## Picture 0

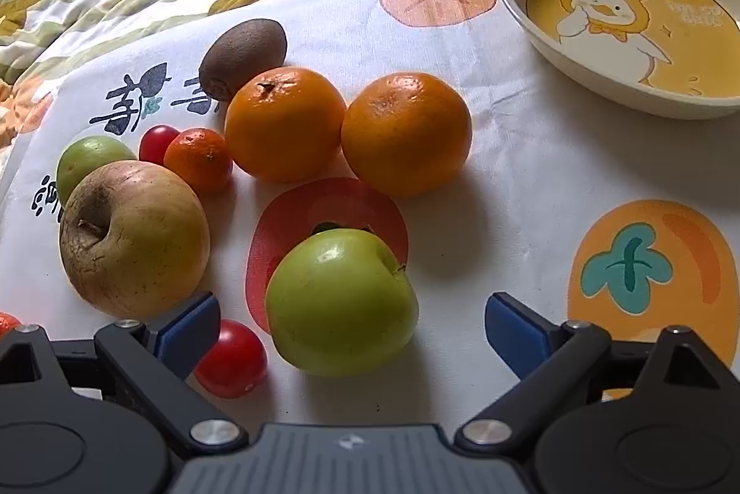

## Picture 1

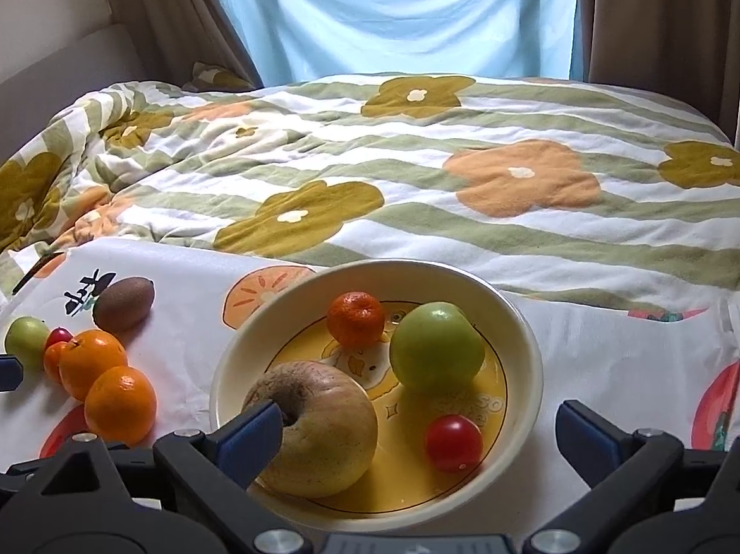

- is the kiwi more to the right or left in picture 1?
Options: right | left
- left
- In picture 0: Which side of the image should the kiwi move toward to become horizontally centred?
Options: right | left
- right
